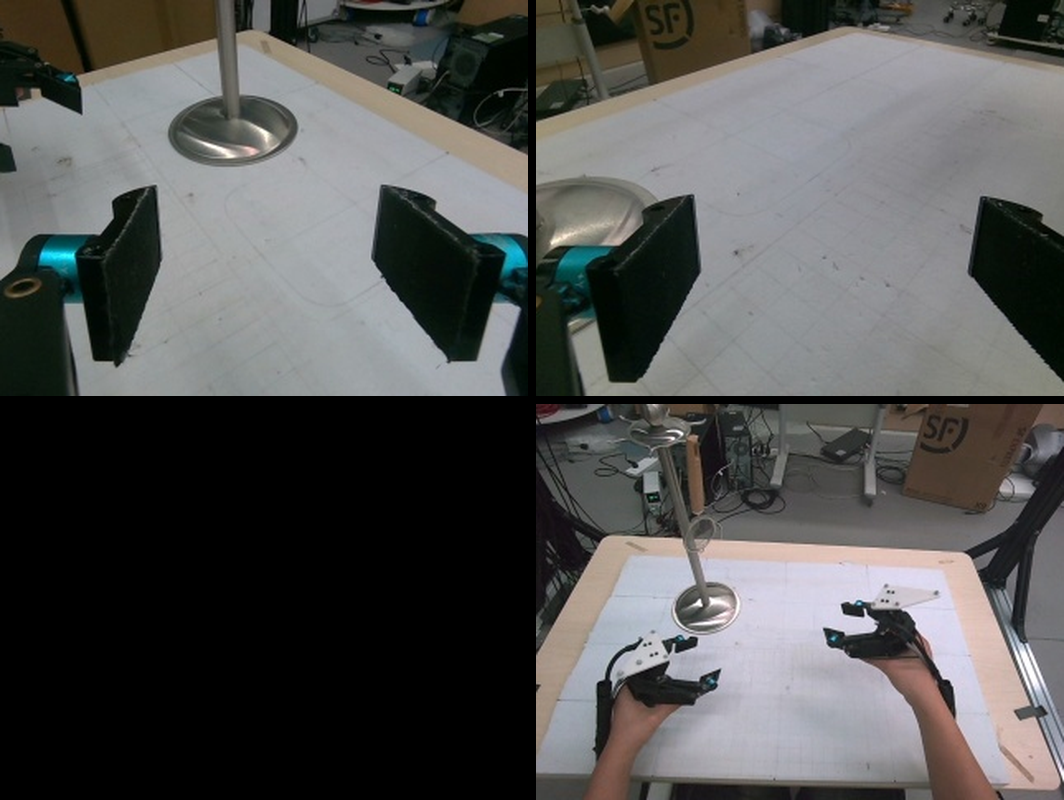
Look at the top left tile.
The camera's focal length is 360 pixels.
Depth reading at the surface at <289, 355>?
I'd say 22 cm.
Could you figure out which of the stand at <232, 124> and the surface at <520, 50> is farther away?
The surface at <520, 50> is further away.
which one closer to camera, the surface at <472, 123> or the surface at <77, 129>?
The surface at <77, 129> is nearer the lens.
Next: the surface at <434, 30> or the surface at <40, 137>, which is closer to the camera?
Looks like the surface at <40, 137>.
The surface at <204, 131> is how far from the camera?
That's 39 cm.
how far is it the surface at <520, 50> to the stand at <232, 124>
It's about 148 cm.
